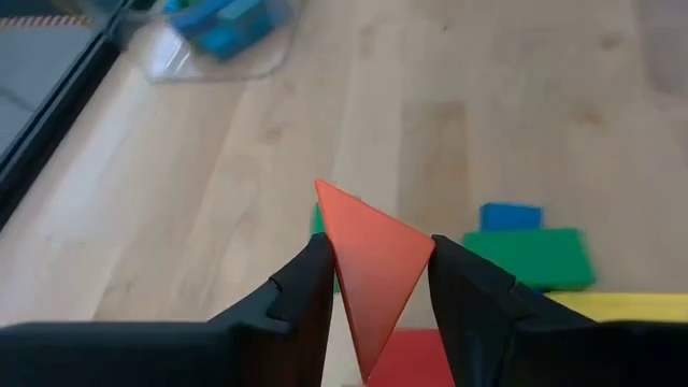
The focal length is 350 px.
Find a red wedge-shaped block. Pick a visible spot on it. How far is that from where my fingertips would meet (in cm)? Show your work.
Where the fingertips would meet: pixel (379, 257), depth ≈ 11.0 cm
Red wedge-shaped block: pixel (383, 251), depth ≈ 9.7 cm
Forward = object depth - fingertip depth = 9.7 - 11.0 = -1.3 cm
Right of the fingertips ≈ 0.0 cm
Down from the fingertips ≈ -0.4 cm
Straight-line distance = sqrt(forward^2 + right^2 + down^2) = sqrt((-1.3)^2 + 0.0^2 + (-0.4)^2) = 1.4 cm
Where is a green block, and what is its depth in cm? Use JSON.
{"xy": [541, 254], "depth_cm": 17.5}
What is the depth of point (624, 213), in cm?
20.8
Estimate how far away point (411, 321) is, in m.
0.19
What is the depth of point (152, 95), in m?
0.32
